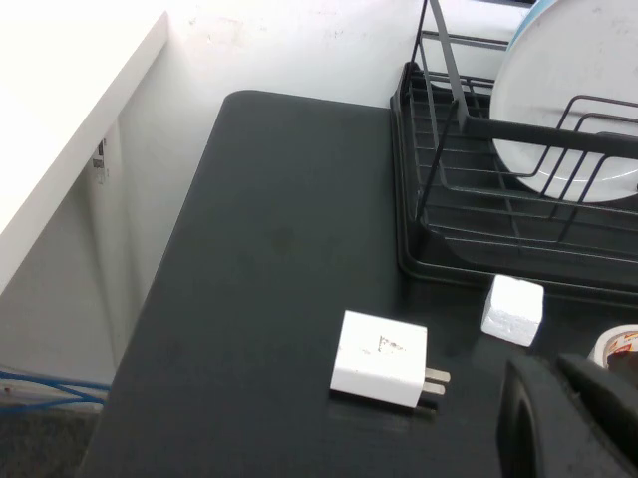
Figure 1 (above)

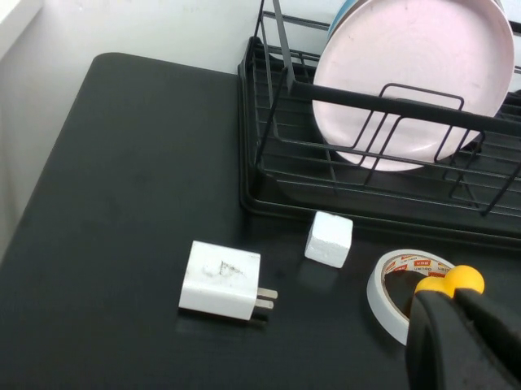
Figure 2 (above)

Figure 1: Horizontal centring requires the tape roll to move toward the left.
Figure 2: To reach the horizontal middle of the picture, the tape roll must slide left.
